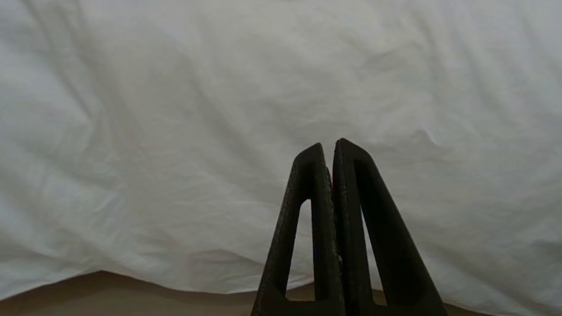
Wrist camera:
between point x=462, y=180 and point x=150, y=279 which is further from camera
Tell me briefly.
Point x=150, y=279.
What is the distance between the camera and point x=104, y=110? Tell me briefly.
Somewhere near 43.9cm.
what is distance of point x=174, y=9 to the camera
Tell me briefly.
About 39.5cm from the camera.
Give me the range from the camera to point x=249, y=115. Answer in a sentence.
I'd say 40.7cm.
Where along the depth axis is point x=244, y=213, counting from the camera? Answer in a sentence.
I'd say 45.0cm.
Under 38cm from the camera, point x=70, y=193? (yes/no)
no
